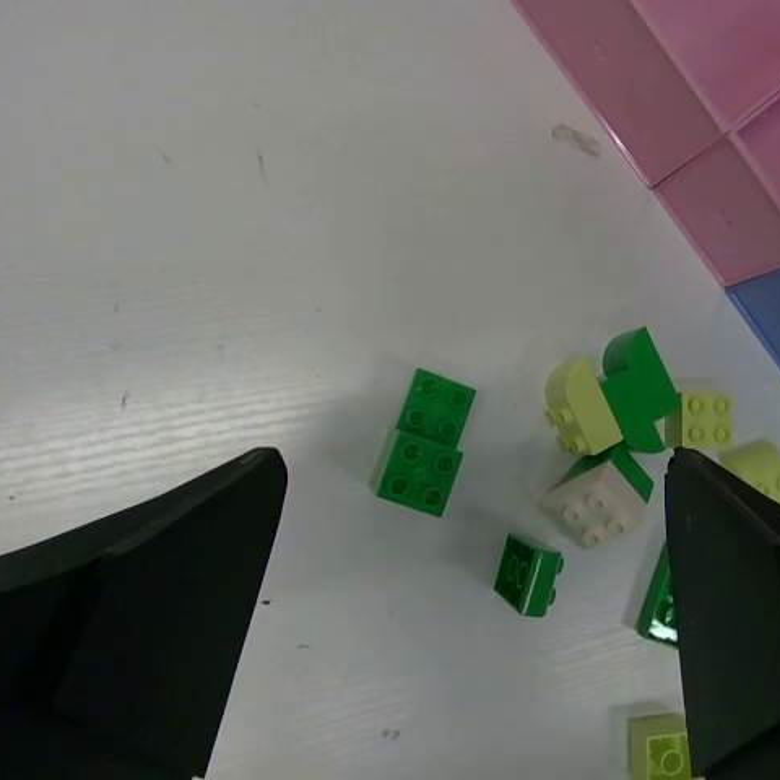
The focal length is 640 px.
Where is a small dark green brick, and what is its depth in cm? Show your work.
Location: (528, 572)
Opposite edges: (519, 612), (536, 545)
Size in the image = sqrt((536 - 519)^2 + (612 - 545)^2) = 69 px
True size: about 3.3 cm
Depth = focal length * true size / size in the image = 640 * 3.3 / 69 = 30.6 cm
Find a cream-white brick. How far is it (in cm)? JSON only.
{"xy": [598, 501], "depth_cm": 30.8}
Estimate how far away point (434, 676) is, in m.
0.329
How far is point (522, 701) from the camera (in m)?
0.340
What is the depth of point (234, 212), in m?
0.318
